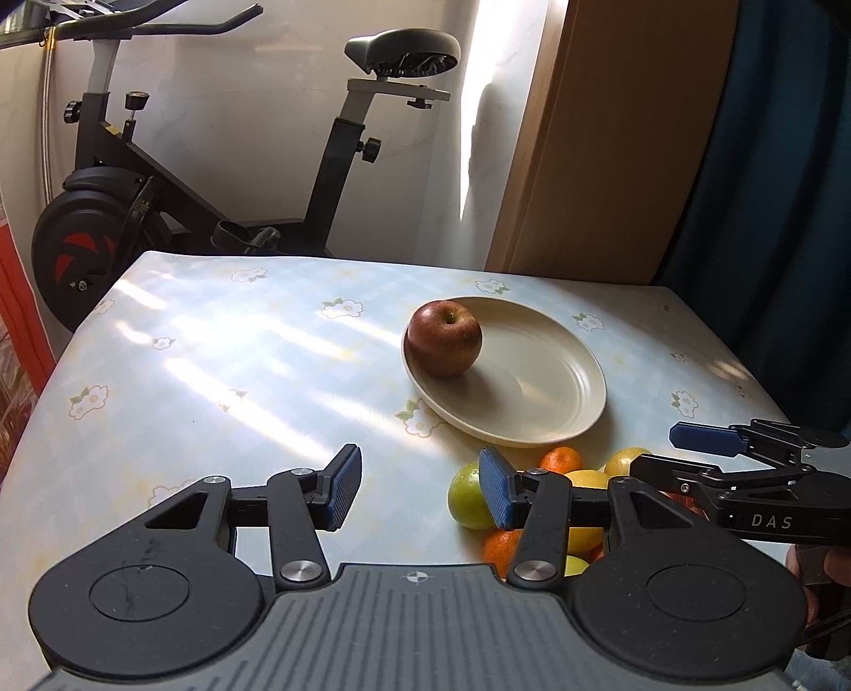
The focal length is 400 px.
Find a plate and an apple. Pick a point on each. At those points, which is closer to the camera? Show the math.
Plate: at (533, 387), depth ≈ 36.6 cm
Apple: at (444, 334), depth ≈ 32.6 cm
Compare the depths: 32.6 < 36.6
Closer to the camera: apple
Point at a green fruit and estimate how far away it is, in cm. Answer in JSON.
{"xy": [468, 507], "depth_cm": 23.4}
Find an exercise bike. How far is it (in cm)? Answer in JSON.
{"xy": [93, 231], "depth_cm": 64.2}
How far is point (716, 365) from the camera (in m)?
0.464
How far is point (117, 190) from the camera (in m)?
0.608
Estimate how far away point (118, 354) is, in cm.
31.3
